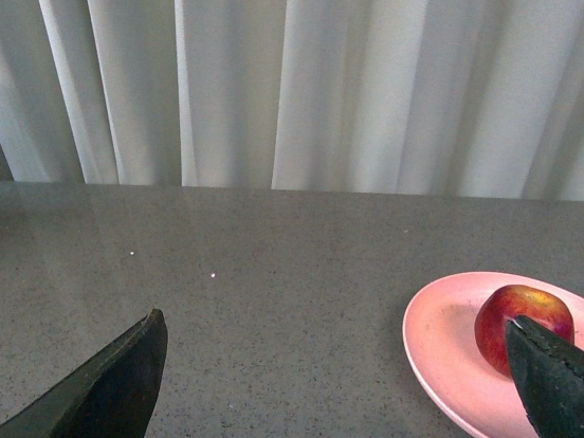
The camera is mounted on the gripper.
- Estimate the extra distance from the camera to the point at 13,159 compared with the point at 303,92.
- In this image, the point at 13,159 is behind the point at 303,92 by roughly 0.103 meters.
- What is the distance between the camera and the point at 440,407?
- As far as I can tell, the point at 440,407 is 0.323 meters from the camera.
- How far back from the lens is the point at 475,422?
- The point at 475,422 has a depth from the camera of 0.332 meters.
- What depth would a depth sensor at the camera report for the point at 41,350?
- The distance between the lens and the point at 41,350 is 0.404 meters.
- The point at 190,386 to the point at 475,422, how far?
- The vector from the point at 190,386 to the point at 475,422 has a length of 0.242 meters.
